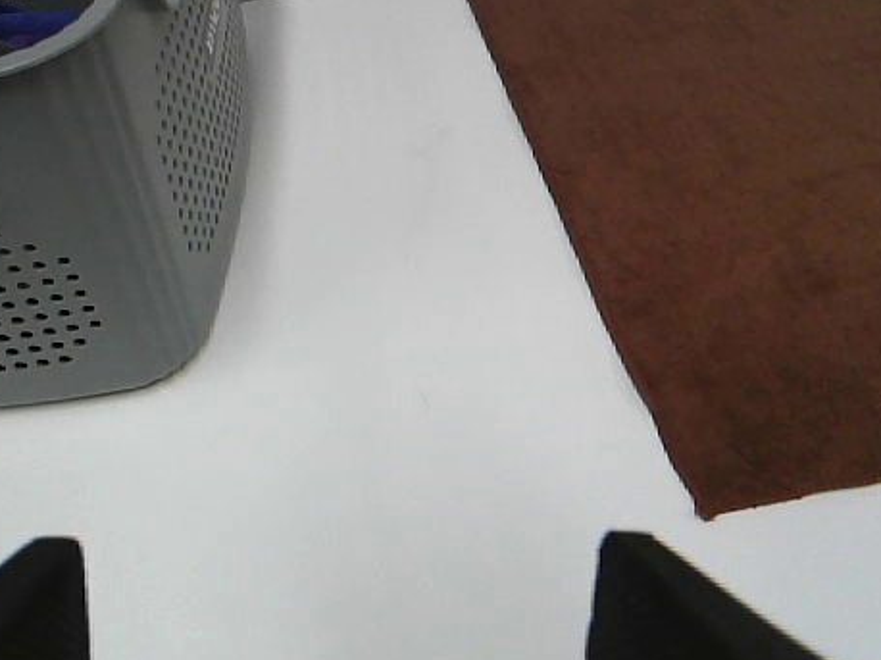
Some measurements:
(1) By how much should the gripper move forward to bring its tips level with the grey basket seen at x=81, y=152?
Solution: Still 26.0 centimetres.
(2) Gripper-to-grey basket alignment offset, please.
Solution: It needs 9.2 centimetres left and 1.5 centimetres up.
